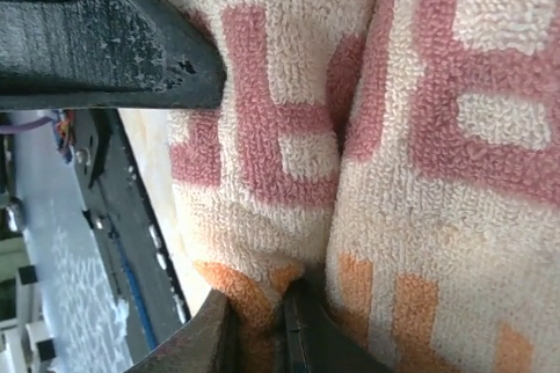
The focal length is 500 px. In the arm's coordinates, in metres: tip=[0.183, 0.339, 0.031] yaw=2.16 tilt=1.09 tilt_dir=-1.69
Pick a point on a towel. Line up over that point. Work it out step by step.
Towel: pixel (435, 153)
Going straight down, the gripper lands at: (270, 286)
Gap right in the image ≈ 0.057 m
Gap up in the image ≈ 0.045 m
Image right, in the arm's axes = (cos(yaw), sin(yaw)) = (cos(2.16), sin(2.16)) = (-0.556, 0.831)
Image up, in the arm's axes = (-sin(yaw), cos(yaw)) = (-0.831, -0.556)
Move = gap right * image right + gap up * image up = 0.057 * (-0.556, 0.831) + 0.045 * (-0.831, -0.556) = (-0.069, 0.022) m
Target = tip + move = (0.183, 0.339) + (-0.069, 0.022) = (0.114, 0.361) m
Distance to move = sqrt((-0.069)^2 + 0.022^2) = 0.072 m
Lined up before moving (within 0.02 m)? 0.072 >= 0.02, so no
